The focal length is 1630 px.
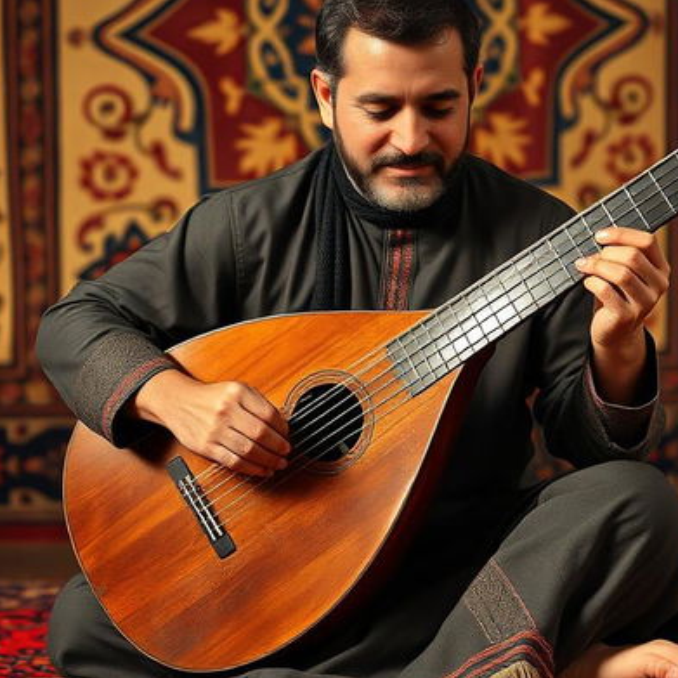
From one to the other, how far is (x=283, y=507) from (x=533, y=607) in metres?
0.36

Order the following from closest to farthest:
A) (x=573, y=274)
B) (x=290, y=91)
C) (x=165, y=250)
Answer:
(x=573, y=274), (x=165, y=250), (x=290, y=91)

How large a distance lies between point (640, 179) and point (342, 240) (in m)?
0.52

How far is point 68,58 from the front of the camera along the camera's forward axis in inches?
150

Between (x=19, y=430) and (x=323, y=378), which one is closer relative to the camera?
(x=323, y=378)

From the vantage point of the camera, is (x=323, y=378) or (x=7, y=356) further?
(x=7, y=356)

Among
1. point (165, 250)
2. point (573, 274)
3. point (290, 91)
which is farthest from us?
point (290, 91)

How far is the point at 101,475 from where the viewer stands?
2.32 meters

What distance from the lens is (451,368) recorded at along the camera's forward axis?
2.14 meters

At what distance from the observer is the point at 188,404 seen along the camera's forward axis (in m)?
2.18

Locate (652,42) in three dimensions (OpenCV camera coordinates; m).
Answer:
(0.74, -0.70, 3.80)

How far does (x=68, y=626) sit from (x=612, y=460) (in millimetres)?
813

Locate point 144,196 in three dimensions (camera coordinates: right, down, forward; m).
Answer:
(-0.45, -0.33, 3.82)

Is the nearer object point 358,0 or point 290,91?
point 358,0

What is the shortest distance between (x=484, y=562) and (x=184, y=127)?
1.80m

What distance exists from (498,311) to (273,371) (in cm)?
33

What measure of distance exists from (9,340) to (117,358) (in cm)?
161

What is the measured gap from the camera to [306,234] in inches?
96.5

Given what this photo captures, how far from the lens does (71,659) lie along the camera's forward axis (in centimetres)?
234

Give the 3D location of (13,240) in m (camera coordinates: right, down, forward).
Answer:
(-0.76, -0.23, 3.83)

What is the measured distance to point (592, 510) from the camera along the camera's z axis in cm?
214

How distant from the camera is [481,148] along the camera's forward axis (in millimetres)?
3835

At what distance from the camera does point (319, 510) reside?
217cm
